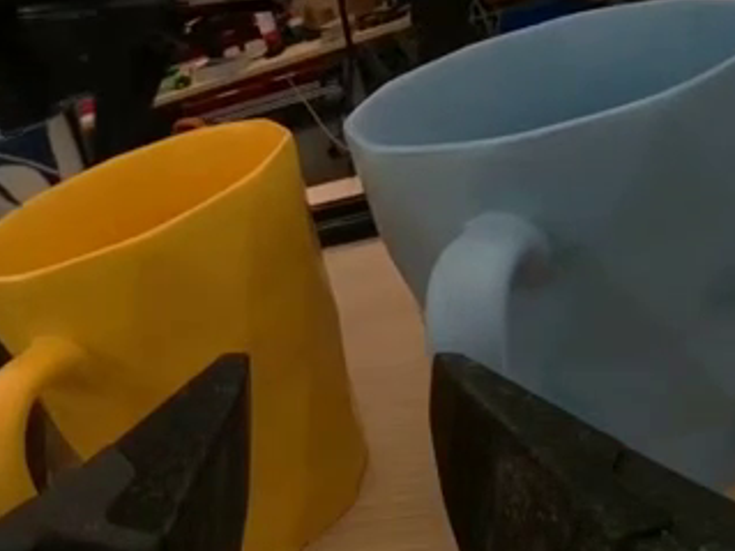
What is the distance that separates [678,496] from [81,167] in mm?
258

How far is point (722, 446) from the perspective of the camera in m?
0.176

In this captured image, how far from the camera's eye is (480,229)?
13.8 centimetres

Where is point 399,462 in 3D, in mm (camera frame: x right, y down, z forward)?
(9, 55, 222)

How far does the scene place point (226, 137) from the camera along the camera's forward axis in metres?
0.213

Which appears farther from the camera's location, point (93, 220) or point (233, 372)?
point (93, 220)

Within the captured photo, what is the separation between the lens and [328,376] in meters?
0.198

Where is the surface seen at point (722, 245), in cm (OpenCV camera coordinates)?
(6.7, -0.6, 15.0)

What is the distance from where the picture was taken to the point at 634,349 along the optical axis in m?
0.154

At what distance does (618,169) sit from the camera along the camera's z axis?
13.4 centimetres

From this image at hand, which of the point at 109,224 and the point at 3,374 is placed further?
the point at 109,224

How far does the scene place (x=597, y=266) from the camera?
143 millimetres

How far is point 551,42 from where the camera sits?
8.17 inches

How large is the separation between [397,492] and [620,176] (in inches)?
4.51

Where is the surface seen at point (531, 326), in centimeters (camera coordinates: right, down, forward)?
(3.0, 0.9, 14.5)

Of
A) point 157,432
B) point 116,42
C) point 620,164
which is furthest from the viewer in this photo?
point 116,42

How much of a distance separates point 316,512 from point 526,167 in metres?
0.114

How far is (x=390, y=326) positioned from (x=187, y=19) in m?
0.139

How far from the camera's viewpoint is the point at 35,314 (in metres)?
0.154

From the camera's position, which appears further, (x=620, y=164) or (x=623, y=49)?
(x=623, y=49)

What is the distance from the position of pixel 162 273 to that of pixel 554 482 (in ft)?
0.342

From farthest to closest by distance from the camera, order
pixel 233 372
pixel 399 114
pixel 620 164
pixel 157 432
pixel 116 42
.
1. pixel 116 42
2. pixel 399 114
3. pixel 620 164
4. pixel 233 372
5. pixel 157 432
